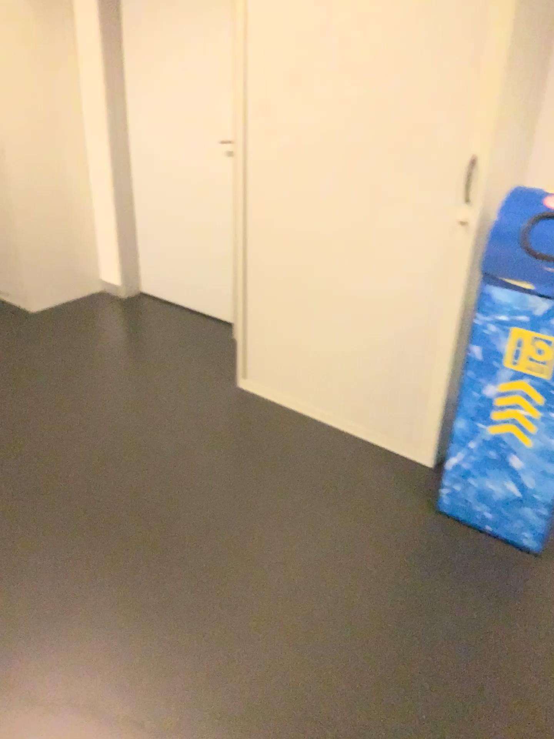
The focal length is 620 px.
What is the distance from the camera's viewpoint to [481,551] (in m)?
2.03

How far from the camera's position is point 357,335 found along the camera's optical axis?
2.42m

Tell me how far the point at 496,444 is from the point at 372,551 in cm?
52

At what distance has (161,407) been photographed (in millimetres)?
2754

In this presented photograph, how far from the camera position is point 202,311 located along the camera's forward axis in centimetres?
369

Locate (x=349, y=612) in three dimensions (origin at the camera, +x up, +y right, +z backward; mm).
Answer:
(-718, 210, -1784)

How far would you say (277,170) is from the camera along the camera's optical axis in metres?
2.38

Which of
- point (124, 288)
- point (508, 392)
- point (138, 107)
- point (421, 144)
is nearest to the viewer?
point (508, 392)

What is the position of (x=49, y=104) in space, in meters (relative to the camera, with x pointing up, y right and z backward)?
(1.38, -1.22, -3.34)

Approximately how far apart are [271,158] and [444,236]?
0.75m

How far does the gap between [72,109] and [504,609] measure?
3.24 meters

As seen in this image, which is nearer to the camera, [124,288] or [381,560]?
[381,560]

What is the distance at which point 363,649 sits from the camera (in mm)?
1674

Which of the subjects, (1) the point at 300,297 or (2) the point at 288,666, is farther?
(1) the point at 300,297

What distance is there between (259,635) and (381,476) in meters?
0.85

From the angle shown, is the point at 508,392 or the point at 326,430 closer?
the point at 508,392

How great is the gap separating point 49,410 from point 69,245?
141cm

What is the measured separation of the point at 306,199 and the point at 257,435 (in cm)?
97

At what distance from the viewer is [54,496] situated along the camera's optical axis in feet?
7.17

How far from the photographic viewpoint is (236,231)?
8.48ft

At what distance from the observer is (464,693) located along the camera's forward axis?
1568mm

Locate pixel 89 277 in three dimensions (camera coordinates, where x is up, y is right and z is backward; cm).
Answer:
(53, -118, -393)

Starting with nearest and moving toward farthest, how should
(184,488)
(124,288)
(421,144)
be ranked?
(421,144)
(184,488)
(124,288)
